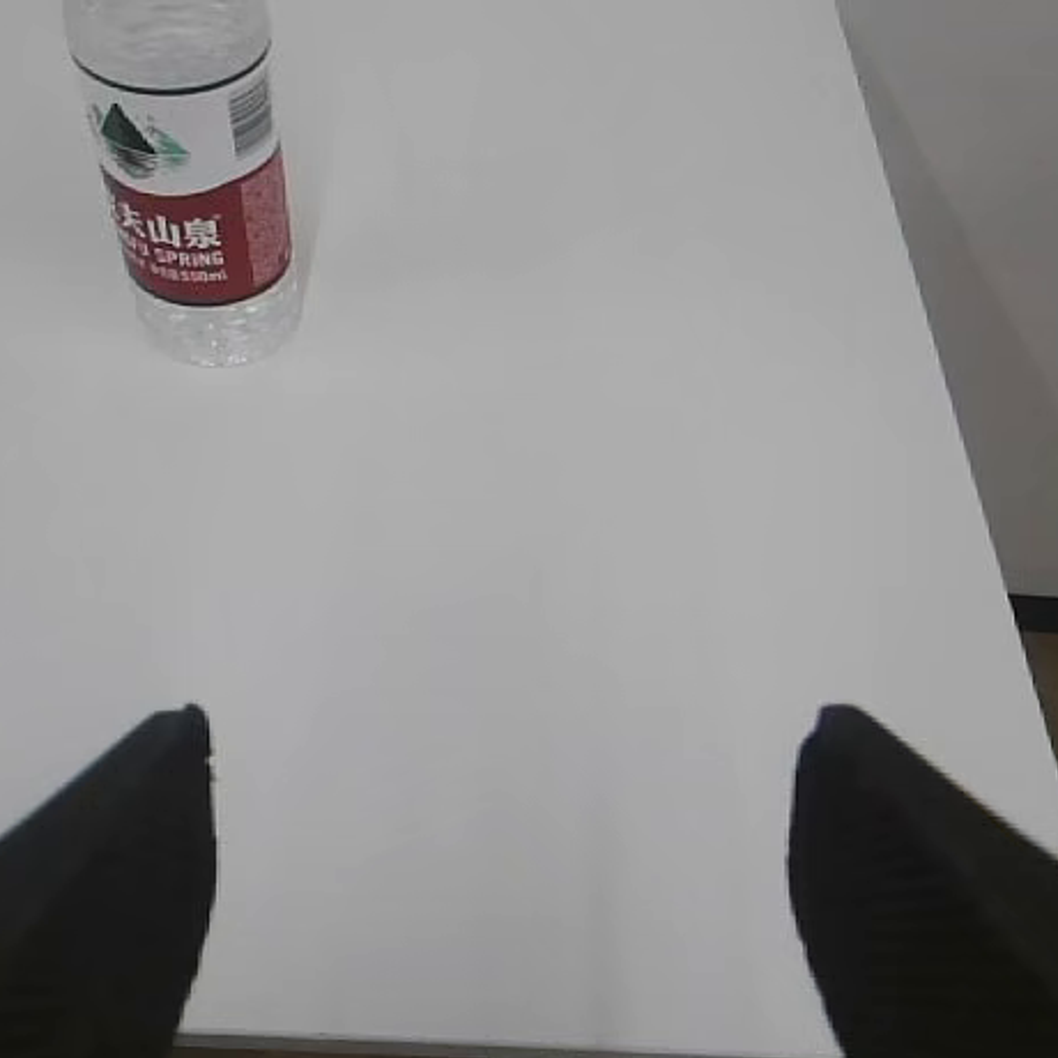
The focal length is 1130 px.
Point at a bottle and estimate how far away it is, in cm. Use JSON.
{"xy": [187, 196], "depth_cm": 38.7}
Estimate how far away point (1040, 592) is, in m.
1.251
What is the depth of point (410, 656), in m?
0.376
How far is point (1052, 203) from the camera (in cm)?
81.5
